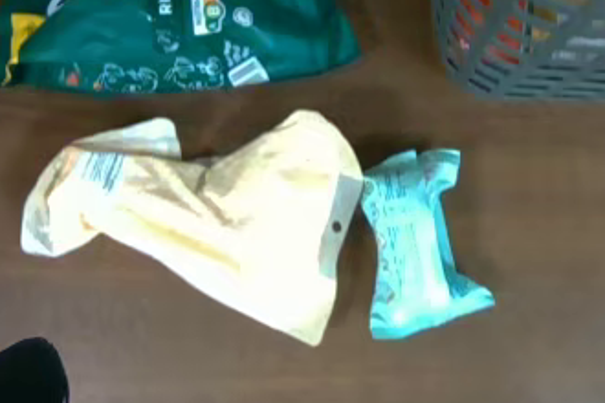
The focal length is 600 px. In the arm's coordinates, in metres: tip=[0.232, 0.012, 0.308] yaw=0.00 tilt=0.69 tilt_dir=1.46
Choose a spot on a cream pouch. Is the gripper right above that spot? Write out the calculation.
Cream pouch: pixel (237, 217)
Spot straight below the gripper: (341, 315)
Error right in the picture: about -0.069 m
Error up in the picture: about 0.061 m
Picture right, in the arm's axes = (cos(yaw), sin(yaw)) = (cos(0.00), sin(0.00)) = (1.000, 0.000)
Picture up, in the arm's axes = (-sin(yaw), cos(yaw)) = (0.000, 1.000)
Move = error right * picture right + error up * picture up = -0.069 * (1.000, 0.000) + 0.061 * (0.000, 1.000) = (-0.069, 0.061) m
New position = tip + move = (0.232, 0.012) + (-0.069, 0.061) = (0.163, 0.073) m
Length of the move = sqrt((-0.069)^2 + 0.061^2) = 0.092 m
Lined up (within 0.02 m)? 0.092 >= 0.02, so no
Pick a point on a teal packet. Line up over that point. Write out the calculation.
Teal packet: pixel (426, 295)
Spot straight below the gripper: (341, 315)
Error right in the picture: about 0.052 m
Error up in the picture: about 0.014 m
Picture right, in the arm's axes = (cos(yaw), sin(yaw)) = (cos(0.00), sin(0.00)) = (1.000, 0.000)
Picture up, in the arm's axes = (-sin(yaw), cos(yaw)) = (0.000, 1.000)
Move = error right * picture right + error up * picture up = 0.052 * (1.000, 0.000) + 0.014 * (0.000, 1.000) = (0.052, 0.014) m
New position = tip + move = (0.232, 0.012) + (0.052, 0.014) = (0.284, 0.026) m
Length of the move = sqrt(0.052^2 + 0.014^2) = 0.054 m
Lined up to begin with (within 0.02 m)? 0.054 >= 0.02, so no
